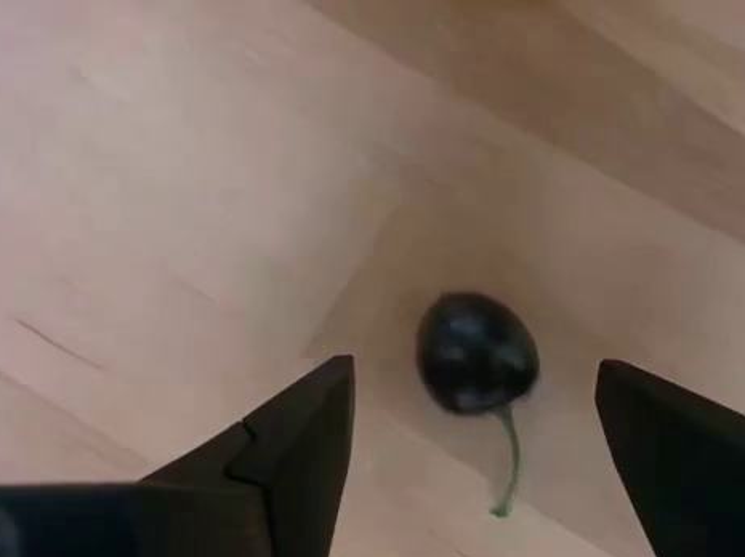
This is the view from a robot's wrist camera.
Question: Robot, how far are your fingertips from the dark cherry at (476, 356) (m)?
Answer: Approximately 0.006 m

